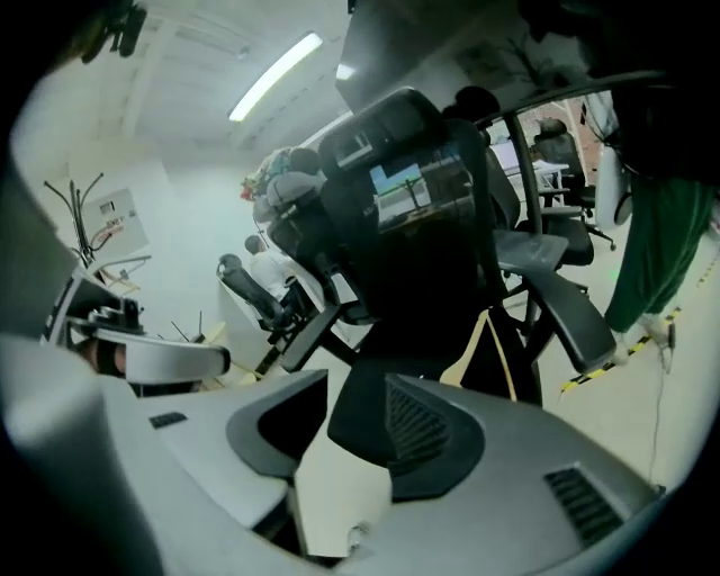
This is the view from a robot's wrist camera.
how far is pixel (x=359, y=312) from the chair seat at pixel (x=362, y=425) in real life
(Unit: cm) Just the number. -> 58.3
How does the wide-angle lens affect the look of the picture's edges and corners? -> Curved distortion with dark corners
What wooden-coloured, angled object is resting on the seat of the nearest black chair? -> A clothes hanger
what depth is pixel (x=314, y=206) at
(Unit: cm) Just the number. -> 62.8
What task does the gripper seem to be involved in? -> It seems to be handling a clothes hanger at an office chair.
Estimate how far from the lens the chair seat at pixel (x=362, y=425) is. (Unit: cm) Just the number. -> 33.8
